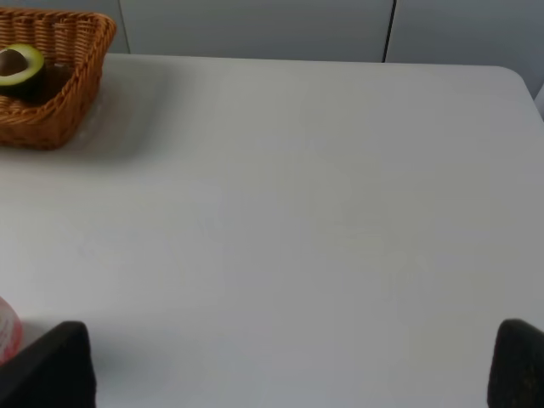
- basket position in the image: [51, 101]
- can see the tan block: nope
